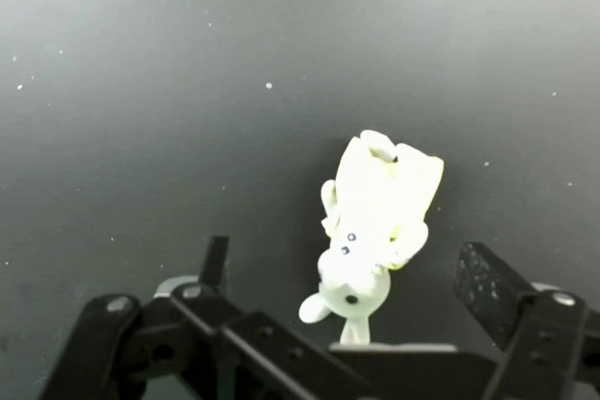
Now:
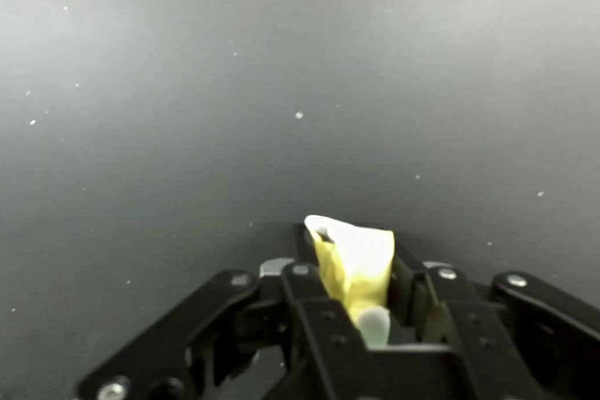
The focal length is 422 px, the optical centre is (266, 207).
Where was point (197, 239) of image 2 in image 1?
[174, 200]
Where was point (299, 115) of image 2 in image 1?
[268, 85]
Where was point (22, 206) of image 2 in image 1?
[12, 166]
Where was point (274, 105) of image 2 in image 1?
[246, 76]
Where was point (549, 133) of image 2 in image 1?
[497, 107]
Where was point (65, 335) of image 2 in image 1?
[55, 286]
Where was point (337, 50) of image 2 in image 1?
[304, 24]
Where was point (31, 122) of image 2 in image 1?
[19, 86]
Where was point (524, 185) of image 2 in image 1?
[472, 155]
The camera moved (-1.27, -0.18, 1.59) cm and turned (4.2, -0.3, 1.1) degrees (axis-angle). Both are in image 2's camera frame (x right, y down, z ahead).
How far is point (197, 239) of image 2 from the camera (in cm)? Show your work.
In image 1: (174, 200)
Lens distortion: small
Corrected for the turn = (174, 200) rotated by (-4.2, 0.3, -1.1) degrees = (176, 233)
Shift in x = 176 − 197 = -21 px
Pixels from centre = 176 − 266 = -90 px
Depth = (focal length × move right − pixels from centre × move ahead) / shift = (422 × (-1.27) − (-90) × 1.59) / (-21) = (-535.94 − (-143.1)) / (-21) = -392.84 / (-21) = 18.7 cm
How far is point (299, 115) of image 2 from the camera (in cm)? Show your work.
In image 1: (268, 85)
Lens distortion: small
Corrected for the turn = (268, 85) rotated by (-4.2, 0.3, -1.1) degrees = (268, 118)
Shift in x = 268 − 299 = -31 px
Pixels from centre = 268 − 266 = 2 px
Depth = (focal length × move right − pixels from centre × move ahead) / shift = (422 × (-1.27) − 2 × 1.59) / (-31) = (-535.94 − 3.18) / (-31) = -539.12 / (-31) = 17.4 cm
